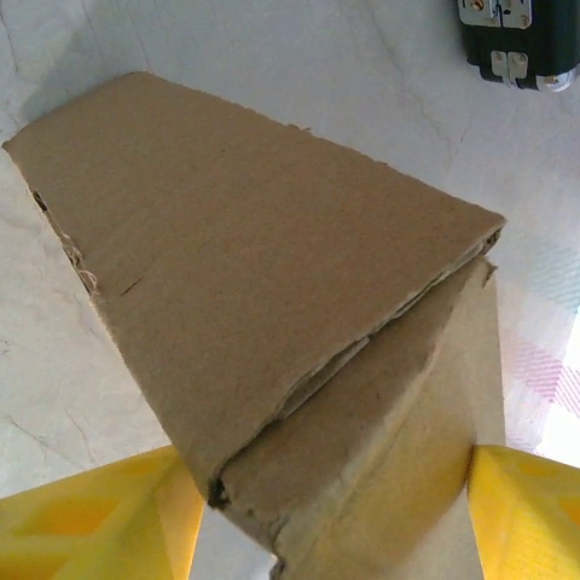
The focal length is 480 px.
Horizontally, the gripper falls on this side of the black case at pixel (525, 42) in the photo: left
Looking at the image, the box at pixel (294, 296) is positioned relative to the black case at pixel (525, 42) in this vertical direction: down.
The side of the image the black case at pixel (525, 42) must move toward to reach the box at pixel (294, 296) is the left.
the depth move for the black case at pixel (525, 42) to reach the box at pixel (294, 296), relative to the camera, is closer
